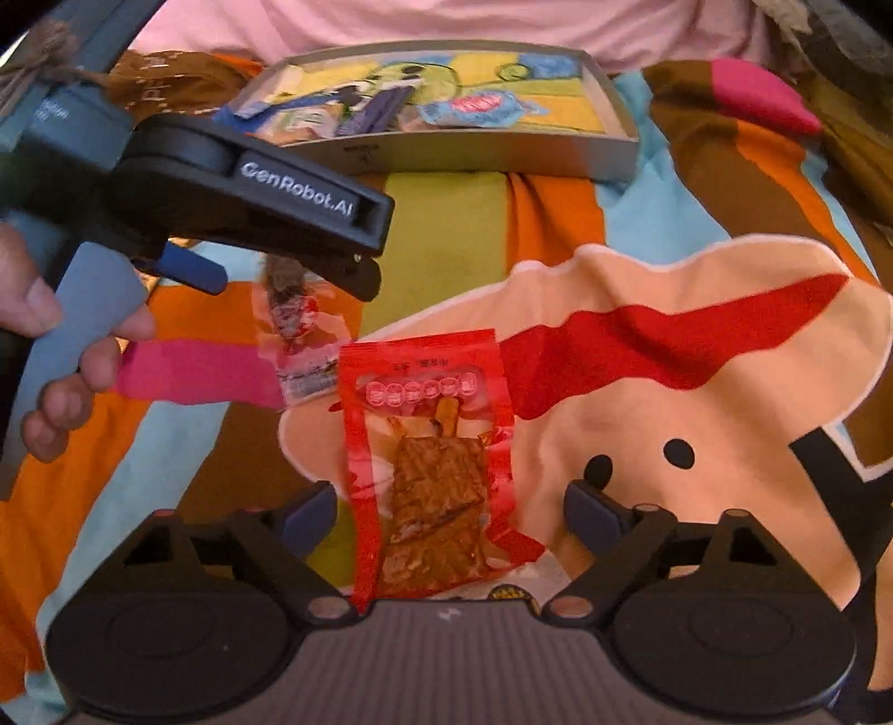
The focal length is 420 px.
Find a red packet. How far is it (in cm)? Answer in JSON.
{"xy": [429, 419], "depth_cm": 18.2}
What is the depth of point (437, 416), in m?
0.182
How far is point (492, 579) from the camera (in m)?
0.132
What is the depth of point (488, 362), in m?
0.201
